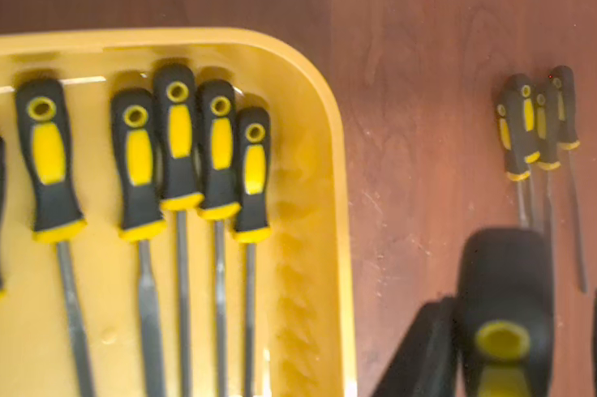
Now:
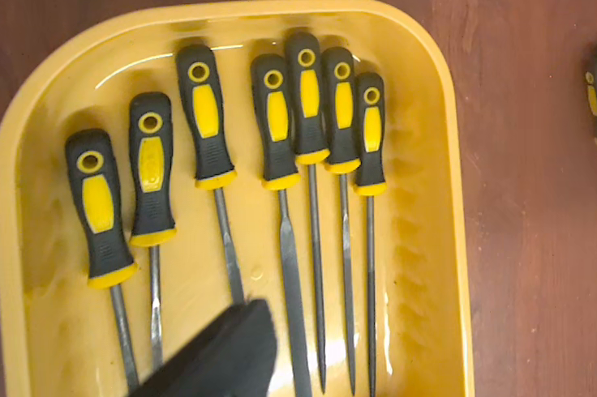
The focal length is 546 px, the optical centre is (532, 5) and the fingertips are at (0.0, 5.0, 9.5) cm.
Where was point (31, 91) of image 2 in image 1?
out of view
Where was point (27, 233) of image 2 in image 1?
out of view
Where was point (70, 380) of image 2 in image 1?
out of view
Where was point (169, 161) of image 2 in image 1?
out of view
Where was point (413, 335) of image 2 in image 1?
out of view
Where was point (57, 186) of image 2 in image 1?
out of view
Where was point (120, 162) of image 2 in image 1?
out of view
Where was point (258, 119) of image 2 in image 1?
[117, 160]
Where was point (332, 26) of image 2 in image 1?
[211, 57]
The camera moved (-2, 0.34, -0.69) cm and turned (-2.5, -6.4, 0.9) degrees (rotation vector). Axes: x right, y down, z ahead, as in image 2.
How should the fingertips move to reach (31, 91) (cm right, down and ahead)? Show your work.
Match in image 1: out of view, so can't triangulate
Estimated depth ≈ 17.7 cm
Right of the camera ≈ -16.3 cm
Down from the camera ≈ 2.6 cm
From the fingertips = (right, down, depth) − fingertips = (-16.3, 2.6, 17.7) − (0.0, 5.0, 9.5) = (-16.3, -2.4, 8.2) cm
Would closing now pinch that exact spot? no
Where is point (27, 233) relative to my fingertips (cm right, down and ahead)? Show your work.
Match in image 1: out of view, so can't triangulate
Estimated depth ≈ 18.8 cm
Right of the camera ≈ -17.5 cm
Down from the camera ≈ 7.4 cm
From the fingertips = (right, down, depth) − fingertips = (-17.5, 7.4, 18.8) − (0.0, 5.0, 9.5) = (-17.5, 2.4, 9.3) cm
Would closing now pinch that exact spot? no
